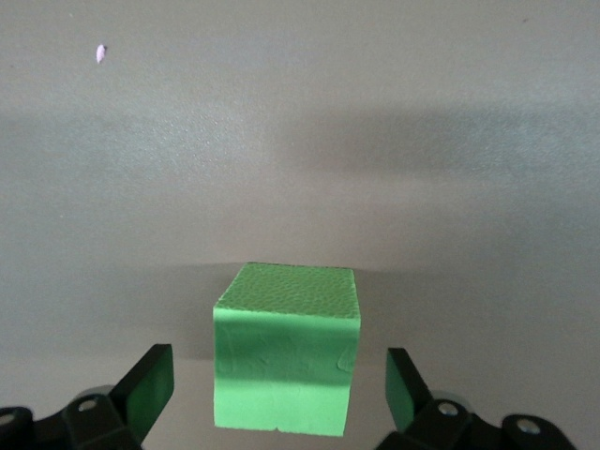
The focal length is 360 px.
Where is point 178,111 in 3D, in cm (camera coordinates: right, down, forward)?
(-6.6, -6.2, 19.1)

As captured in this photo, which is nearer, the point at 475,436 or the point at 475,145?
the point at 475,436

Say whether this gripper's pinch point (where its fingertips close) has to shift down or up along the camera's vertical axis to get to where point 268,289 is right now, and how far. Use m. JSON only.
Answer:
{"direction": "up", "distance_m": 0.034}

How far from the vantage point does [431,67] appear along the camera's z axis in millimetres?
180

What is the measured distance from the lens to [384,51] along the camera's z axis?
179 millimetres

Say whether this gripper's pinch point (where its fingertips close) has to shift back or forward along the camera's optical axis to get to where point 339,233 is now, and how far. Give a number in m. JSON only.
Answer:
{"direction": "forward", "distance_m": 0.038}

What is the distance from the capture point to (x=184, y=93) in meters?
0.19

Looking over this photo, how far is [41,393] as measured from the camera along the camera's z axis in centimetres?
23.8

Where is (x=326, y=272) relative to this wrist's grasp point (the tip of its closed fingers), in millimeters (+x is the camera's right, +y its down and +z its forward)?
(23, -38, 36)

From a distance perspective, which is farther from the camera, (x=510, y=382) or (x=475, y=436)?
(x=510, y=382)

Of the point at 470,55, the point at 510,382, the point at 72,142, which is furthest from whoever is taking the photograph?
the point at 510,382

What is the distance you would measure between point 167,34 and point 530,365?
0.899ft

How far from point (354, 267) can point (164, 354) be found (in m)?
0.11

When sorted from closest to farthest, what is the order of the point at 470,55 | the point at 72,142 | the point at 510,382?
1. the point at 470,55
2. the point at 72,142
3. the point at 510,382

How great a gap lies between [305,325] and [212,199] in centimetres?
9.2

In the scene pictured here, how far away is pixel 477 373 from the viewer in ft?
0.71

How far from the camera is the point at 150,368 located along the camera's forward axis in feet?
0.42

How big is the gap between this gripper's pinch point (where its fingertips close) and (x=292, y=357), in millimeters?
14

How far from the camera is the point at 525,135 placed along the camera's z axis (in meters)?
0.18

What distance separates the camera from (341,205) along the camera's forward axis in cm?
19.8

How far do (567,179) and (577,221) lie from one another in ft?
0.08

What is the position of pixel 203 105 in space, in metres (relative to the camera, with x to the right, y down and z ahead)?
(-0.052, -0.065, 0.190)

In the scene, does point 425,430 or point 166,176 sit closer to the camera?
point 425,430

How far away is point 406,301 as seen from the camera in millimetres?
209

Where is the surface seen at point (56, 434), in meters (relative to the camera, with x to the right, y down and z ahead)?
(-0.068, 0.056, 0.099)

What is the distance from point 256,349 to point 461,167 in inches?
5.42

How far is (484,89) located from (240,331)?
6.50 inches
